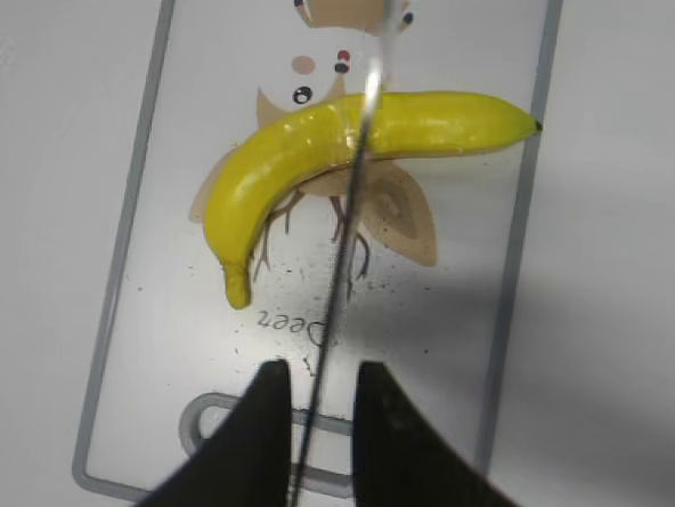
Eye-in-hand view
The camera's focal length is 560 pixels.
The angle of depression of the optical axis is 88°.
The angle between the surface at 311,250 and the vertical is 90°.
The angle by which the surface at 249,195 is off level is 15°.
